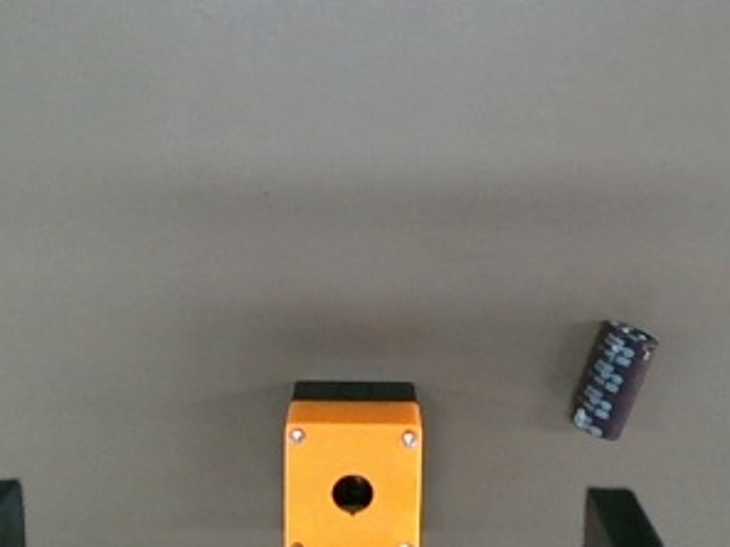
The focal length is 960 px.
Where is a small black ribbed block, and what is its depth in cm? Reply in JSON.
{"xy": [617, 378], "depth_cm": 53.4}
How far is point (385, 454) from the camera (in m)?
0.50
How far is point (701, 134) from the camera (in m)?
0.54
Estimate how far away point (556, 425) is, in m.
0.56
